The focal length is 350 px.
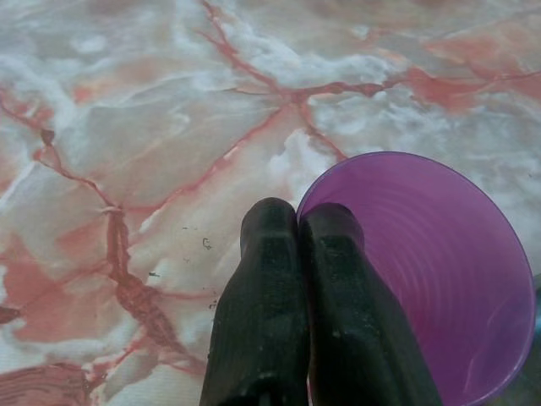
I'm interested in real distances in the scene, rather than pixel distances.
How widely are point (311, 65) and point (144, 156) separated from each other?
0.16 metres

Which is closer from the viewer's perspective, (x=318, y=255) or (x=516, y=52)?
(x=318, y=255)

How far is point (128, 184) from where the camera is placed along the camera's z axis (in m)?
0.21

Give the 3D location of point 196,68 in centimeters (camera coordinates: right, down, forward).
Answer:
(-6.1, -10.7, 27.2)

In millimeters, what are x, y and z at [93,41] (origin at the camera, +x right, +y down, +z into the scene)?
(-150, -133, 282)

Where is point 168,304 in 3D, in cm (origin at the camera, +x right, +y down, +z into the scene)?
(-5.3, 5.3, 17.3)

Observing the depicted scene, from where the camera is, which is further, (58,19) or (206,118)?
(58,19)

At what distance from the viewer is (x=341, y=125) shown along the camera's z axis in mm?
248

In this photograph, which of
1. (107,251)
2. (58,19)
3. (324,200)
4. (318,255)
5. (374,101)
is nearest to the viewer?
(318,255)

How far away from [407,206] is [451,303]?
0.04m

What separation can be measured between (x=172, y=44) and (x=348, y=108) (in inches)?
6.24

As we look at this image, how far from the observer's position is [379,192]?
0.13 meters

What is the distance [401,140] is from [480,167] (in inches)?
2.23

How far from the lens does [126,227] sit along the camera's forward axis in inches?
7.65

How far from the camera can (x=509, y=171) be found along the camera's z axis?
0.23 meters

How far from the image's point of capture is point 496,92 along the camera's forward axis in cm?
28.1

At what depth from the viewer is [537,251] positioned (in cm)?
20.2

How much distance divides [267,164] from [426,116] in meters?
0.13

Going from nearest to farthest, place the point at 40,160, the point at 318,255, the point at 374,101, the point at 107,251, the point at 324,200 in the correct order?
1. the point at 318,255
2. the point at 324,200
3. the point at 107,251
4. the point at 40,160
5. the point at 374,101

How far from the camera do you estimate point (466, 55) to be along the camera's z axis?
0.31 meters

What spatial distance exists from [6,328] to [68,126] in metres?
0.13

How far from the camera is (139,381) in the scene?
0.506 feet

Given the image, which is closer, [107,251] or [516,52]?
[107,251]
